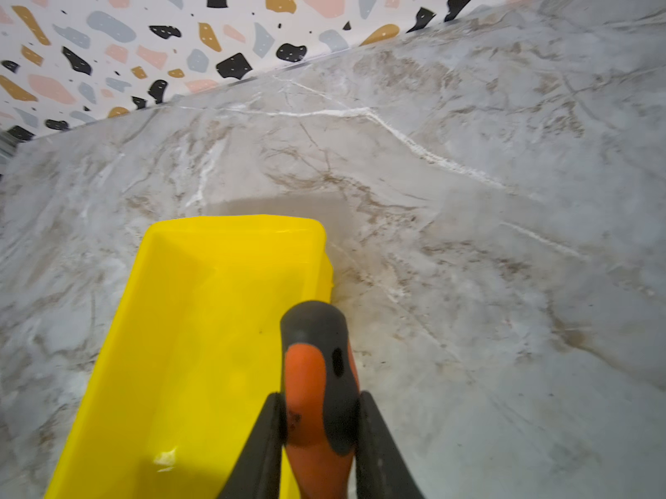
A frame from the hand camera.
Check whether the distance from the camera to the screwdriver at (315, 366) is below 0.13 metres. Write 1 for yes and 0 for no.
1
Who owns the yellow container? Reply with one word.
Unknown
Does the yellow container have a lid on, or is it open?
It is open at the top.
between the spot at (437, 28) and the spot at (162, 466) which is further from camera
the spot at (437, 28)
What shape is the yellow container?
It is rectangular with rounded corners.
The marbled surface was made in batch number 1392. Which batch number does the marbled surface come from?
Batch number 1392
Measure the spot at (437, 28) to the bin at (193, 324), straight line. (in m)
0.47 metres
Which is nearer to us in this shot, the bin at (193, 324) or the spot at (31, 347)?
the bin at (193, 324)
